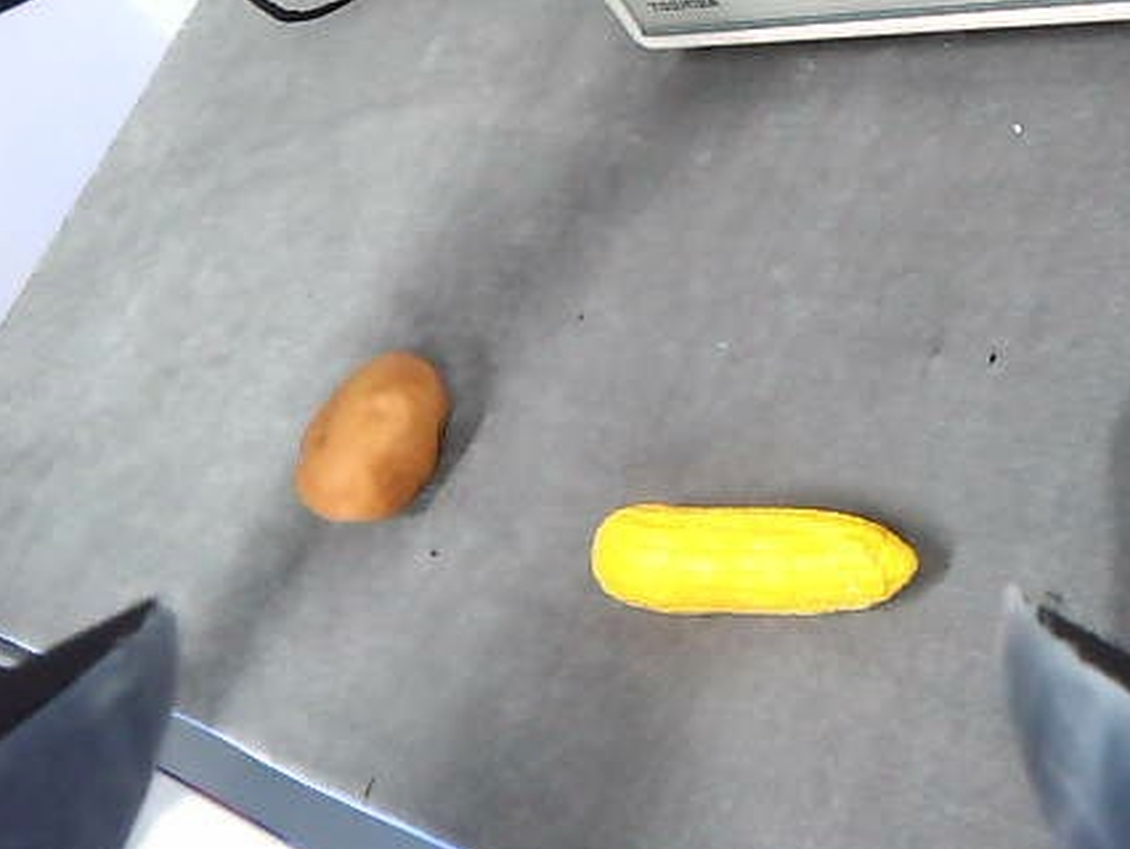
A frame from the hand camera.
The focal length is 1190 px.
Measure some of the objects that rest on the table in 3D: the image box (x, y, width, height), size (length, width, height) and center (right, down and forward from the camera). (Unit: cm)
1. yellow corn: [592, 504, 326, 112]; [12.6, 3.7, 3.9]; [7.4, 5.8, 46.8] cm
2. brown potato: [294, 353, 157, 170]; [8.8, 4.9, 5.0]; [-8.7, 1.2, 60.2] cm

